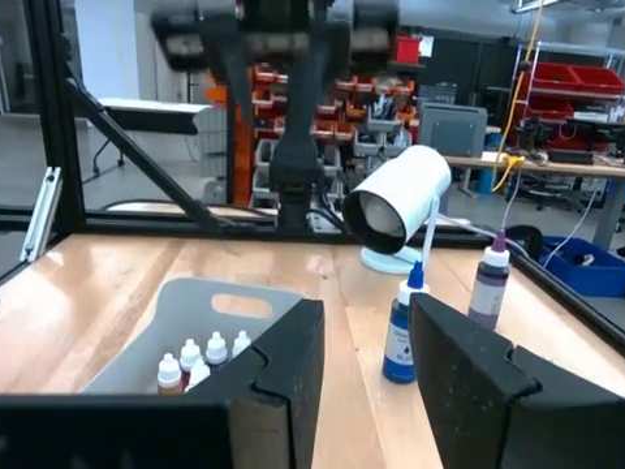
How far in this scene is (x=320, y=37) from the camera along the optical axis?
303 millimetres

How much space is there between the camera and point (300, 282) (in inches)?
21.78

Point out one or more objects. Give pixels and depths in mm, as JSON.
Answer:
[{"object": "white lamp", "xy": [399, 197], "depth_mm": 527}]

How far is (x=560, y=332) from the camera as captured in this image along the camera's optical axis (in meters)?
0.467

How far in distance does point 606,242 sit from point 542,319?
2.645m

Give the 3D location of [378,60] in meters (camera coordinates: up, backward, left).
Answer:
(0.141, -0.341, -0.054)

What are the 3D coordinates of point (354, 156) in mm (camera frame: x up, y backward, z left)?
(392, -2136, -216)

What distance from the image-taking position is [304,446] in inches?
2.81

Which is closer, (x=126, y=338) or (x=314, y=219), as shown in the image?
(x=126, y=338)

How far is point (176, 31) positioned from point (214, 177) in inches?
96.84

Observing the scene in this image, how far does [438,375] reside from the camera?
84 millimetres

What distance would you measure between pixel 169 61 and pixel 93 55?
462.6cm

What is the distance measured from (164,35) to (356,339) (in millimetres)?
324

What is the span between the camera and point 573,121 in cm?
327.6

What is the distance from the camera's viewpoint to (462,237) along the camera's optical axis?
2.293 ft

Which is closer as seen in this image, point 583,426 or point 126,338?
point 583,426

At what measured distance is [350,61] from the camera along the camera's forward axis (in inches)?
13.19

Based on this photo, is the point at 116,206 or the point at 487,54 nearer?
the point at 116,206
